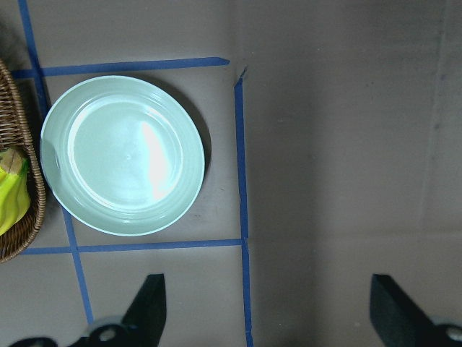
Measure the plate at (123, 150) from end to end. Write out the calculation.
Physical size ~ 19.7 cm
Endpoints: (40, 155), (203, 155)
Size in the image = 203 - 40 = 163 px
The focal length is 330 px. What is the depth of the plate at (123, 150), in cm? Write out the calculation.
Distance = focal length * physical size / size in the image = 330 * 19.7 / 163 = 39.9 cm
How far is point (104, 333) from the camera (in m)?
0.102
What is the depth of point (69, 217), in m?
0.447
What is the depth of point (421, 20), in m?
0.380
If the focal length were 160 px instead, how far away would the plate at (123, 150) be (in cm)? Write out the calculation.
Distance = focal length * physical size / size in the image = 160 * 19.7 / 163 = 19.3 cm
